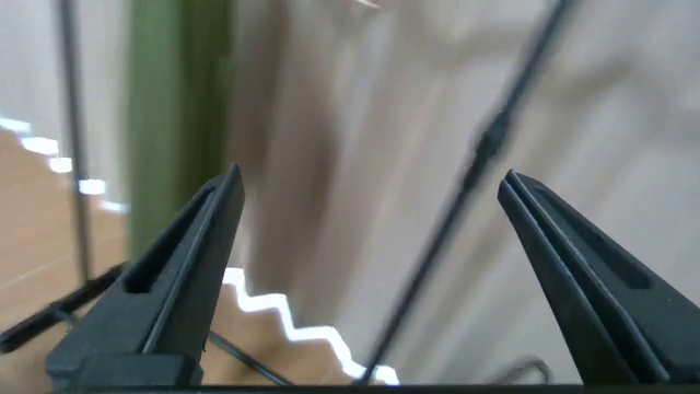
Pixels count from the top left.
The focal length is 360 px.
The surface at (302, 269) and the surface at (663, 55) are eighty-seven centimetres apart.
Measured from the camera, the surface at (536, 155) is sixty-six centimetres away.
Looking through the camera, the surface at (658, 95) is about fifty-seven centimetres away.
The surface at (302, 269) is at a depth of ninety-nine centimetres.
Relative to the camera, the surface at (104, 116) is deeper than the surface at (663, 55) by forty-one centimetres.
